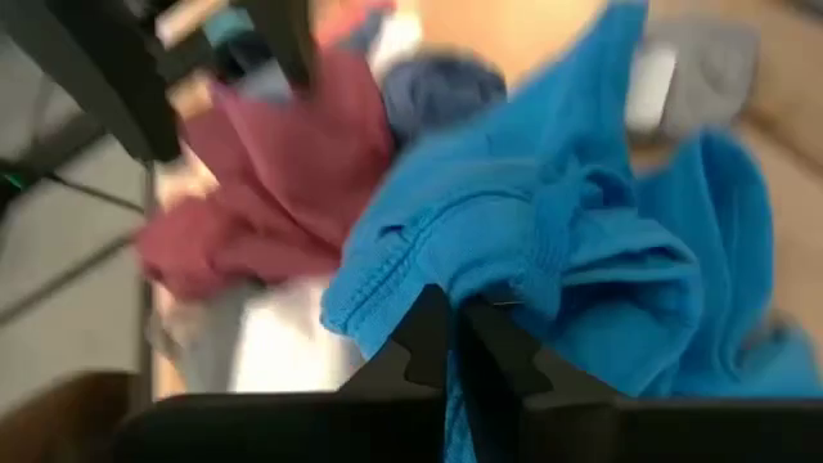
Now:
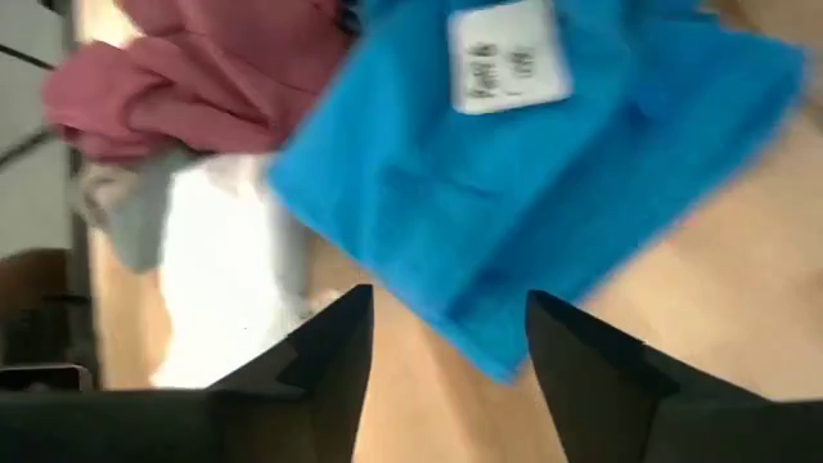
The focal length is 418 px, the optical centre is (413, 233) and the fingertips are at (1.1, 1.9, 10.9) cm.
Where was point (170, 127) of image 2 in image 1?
[244, 264]
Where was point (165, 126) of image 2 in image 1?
[240, 264]
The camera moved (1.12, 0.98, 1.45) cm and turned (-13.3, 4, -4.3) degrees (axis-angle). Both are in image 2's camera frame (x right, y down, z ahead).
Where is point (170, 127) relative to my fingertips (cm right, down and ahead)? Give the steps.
Same point in image 1: (244, 264)
Lens distortion: small
With the camera's turn undone = (244, 264) rotated by (13.3, -4, 4.3) degrees = (208, 151)
Parallax in x = 208 − 170 = 38 px
Pixels from centre = 208 − 413 = -205 px
Depth = (focal length × move right − pixels from centre × move ahead) / parallax = (418 × 1.12 − (-205) × 1.45) / 38 = (468.16 − (-297.25)) / 38 = 765.41 / 38 = 20.1 cm
Right of the camera ≈ -11.8 cm
Down from the camera ≈ -5.2 cm
From the fingertips = (right, down, depth) − fingertips = (-11.8, -5.2, 20.1) − (1.1, 1.9, 10.9) = (-12.9, -7.1, 9.2) cm
Between the fingers? no
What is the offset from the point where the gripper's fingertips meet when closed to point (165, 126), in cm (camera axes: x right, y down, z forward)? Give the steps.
Same point in image 1: (240, 264)
Lens distortion: small
With the camera's turn undone = (240, 264) rotated by (13.3, -4, 4.3) degrees = (204, 151)
Parallax in x = 204 − 165 = 39 px
Pixels from centre = 204 − 413 = -209 px
Depth = (focal length × move right − pixels from centre × move ahead) / parallax = (418 × 1.12 − (-209) × 1.45) / 39 = (468.16 − (-303.05)) / 39 = 771.21 / 39 = 19.8 cm
Right of the camera ≈ -11.9 cm
Down from the camera ≈ -5.1 cm
From the fingertips = (right, down, depth) − fingertips = (-11.9, -5.1, 19.8) − (1.1, 1.9, 10.9) = (-13.0, -7.0, 8.9) cm
Between the fingers? no
